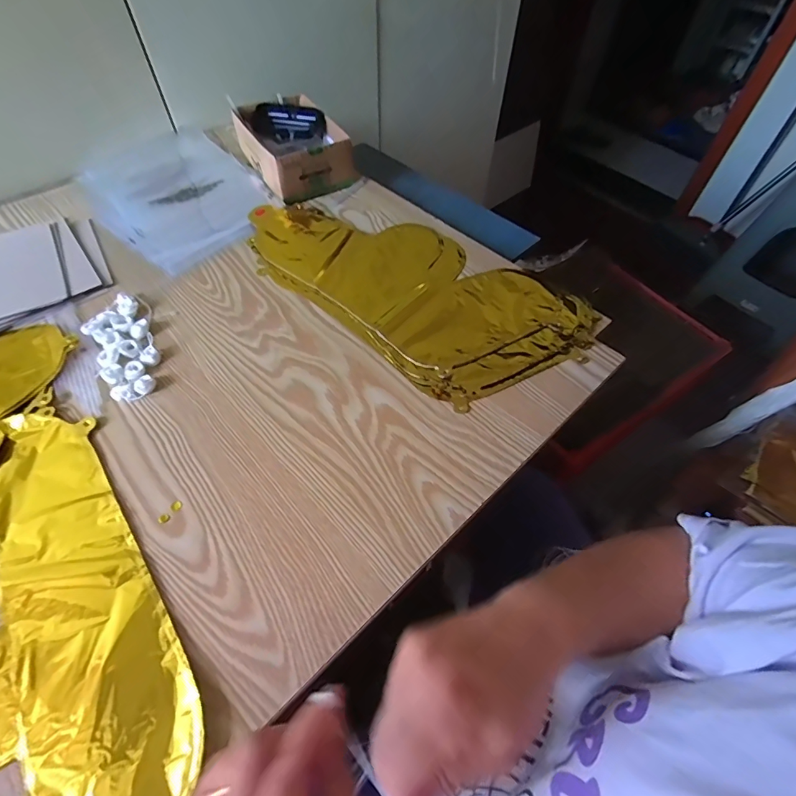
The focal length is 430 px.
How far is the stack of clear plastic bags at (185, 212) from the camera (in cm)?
67.7
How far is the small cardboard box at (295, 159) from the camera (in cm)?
67.7
